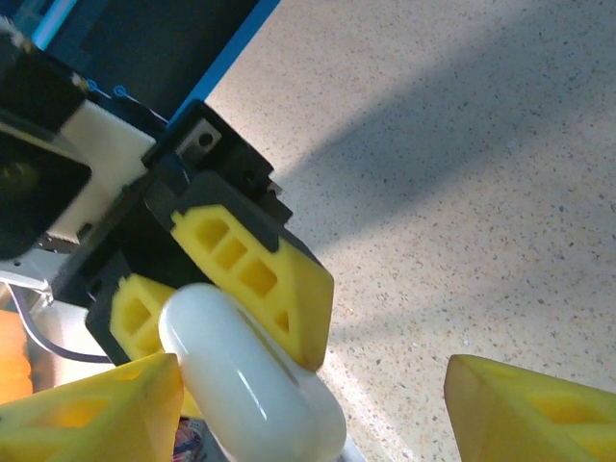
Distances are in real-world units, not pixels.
Checking: how far is point (517, 313) from point (474, 220)? Answer in a sentence. The straight-line distance between point (517, 313) and point (474, 220) is 8.3 centimetres.
Point (583, 297) — depth? Answer in a sentence. From the viewpoint of this photo, point (583, 297) is 26.4 centimetres away.
Please tell me the depth of point (98, 139) as seen from the camera. Answer in a sentence. The distance from the camera to point (98, 139) comes out to 13.4 centimetres.
How far does the camera sit from point (102, 344)? Answer in a sentence. Point (102, 344) is at a depth of 12.5 centimetres.
So how far away from us is point (474, 220) in this picture? Answer in a sentence. Point (474, 220) appears at a camera distance of 32.4 centimetres.
